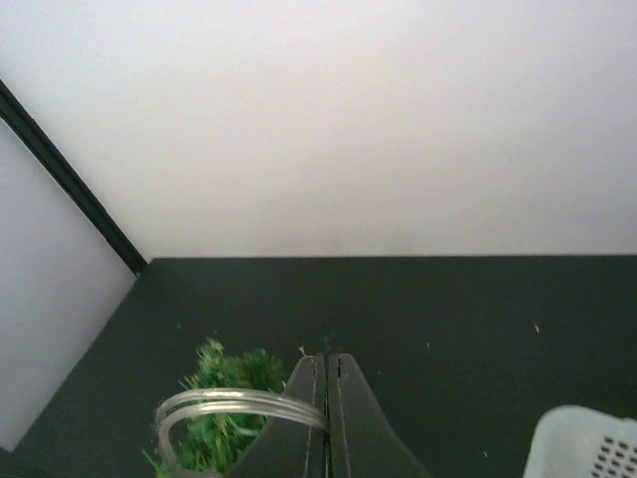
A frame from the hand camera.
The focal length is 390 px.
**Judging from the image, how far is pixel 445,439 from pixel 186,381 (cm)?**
40.7 centimeters

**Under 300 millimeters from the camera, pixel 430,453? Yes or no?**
no

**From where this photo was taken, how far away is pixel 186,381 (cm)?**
63.9 centimeters

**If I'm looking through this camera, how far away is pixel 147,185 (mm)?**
759 millimeters

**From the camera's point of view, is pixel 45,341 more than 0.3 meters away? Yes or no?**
yes

